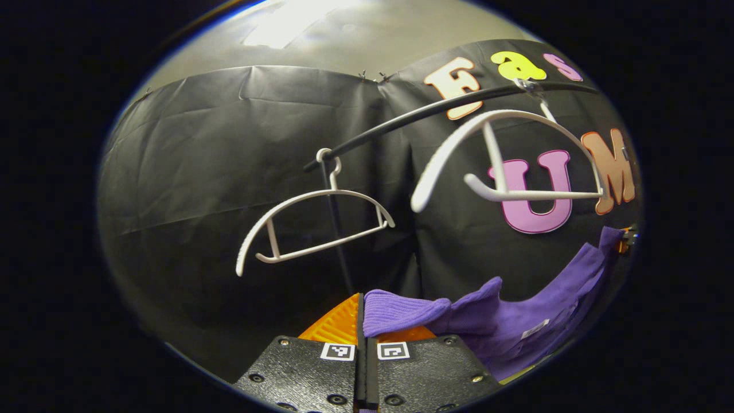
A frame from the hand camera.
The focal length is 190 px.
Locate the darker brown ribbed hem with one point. I can't spot any darker brown ribbed hem.
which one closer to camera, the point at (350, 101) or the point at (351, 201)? That's the point at (351, 201).
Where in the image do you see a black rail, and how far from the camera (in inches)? (436, 109), 7.8in
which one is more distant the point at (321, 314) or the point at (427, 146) It's the point at (427, 146).
